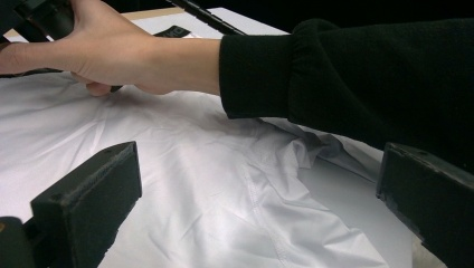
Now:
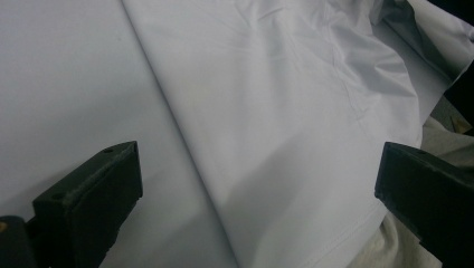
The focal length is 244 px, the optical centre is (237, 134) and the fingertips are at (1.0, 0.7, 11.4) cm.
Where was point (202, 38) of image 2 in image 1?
out of view
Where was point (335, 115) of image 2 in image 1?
out of view
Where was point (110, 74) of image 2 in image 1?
out of view
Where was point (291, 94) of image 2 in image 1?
out of view
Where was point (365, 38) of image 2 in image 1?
[301, 211]
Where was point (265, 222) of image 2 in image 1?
out of view
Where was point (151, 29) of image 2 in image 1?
out of view
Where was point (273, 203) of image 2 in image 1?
out of view
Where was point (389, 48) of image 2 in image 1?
[330, 215]
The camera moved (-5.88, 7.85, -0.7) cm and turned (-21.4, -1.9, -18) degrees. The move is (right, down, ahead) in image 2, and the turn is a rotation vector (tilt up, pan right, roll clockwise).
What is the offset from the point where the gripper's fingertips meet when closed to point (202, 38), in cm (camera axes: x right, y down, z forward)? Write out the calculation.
Same point in image 1: out of view, so can't triangulate
Depth ≈ 15.1 cm
Right of the camera = (x − centre x) × depth ÷ focal length = (202 − 237) × 15.1 ÷ 244 = -2.2 cm
Down from the camera = (y − centre y) × depth ÷ focal length = (38 − 134) × 15.1 ÷ 244 = -5.9 cm
From the fingertips = (right, down, depth) − fingertips = (-2.2, -5.9, 15.1) − (1.0, 0.7, 11.4) = (-3.2, -6.6, 3.7) cm
If I closed now, would that point be between the fingertips? no
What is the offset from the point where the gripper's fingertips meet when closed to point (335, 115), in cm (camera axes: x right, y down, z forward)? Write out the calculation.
Same point in image 1: out of view, so can't triangulate
Depth ≈ 16.9 cm
Right of the camera = (x − centre x) × depth ÷ focal length = (335 − 237) × 16.9 ÷ 244 = 6.8 cm
Down from the camera = (y − centre y) × depth ÷ focal length = (115 − 134) × 16.9 ÷ 244 = -1.3 cm
From the fingertips = (right, down, depth) − fingertips = (6.8, -1.3, 16.9) − (1.0, 0.7, 11.4) = (5.8, -2.0, 5.5) cm
If I closed now, would that point be between the fingertips? no
